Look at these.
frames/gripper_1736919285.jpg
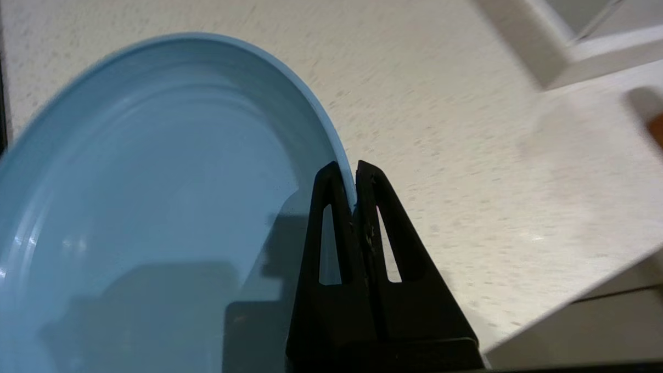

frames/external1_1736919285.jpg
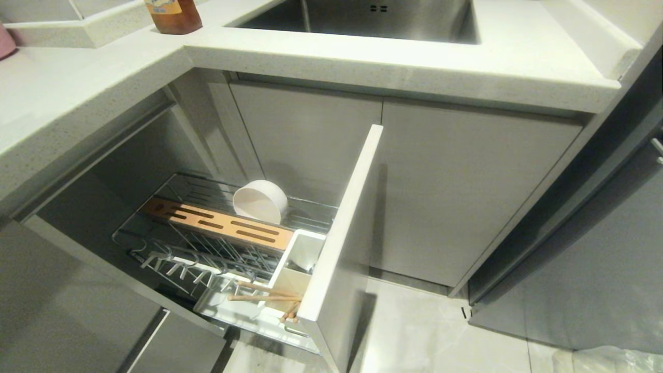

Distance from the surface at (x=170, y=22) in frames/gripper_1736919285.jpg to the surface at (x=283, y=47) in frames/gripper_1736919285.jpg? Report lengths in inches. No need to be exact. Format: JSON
{"answer_in": 4}
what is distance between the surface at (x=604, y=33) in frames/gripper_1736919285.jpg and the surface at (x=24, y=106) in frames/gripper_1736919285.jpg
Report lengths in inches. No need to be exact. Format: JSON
{"answer_in": 18}
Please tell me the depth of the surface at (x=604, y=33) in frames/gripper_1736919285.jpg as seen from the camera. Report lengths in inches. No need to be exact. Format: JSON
{"answer_in": 12}
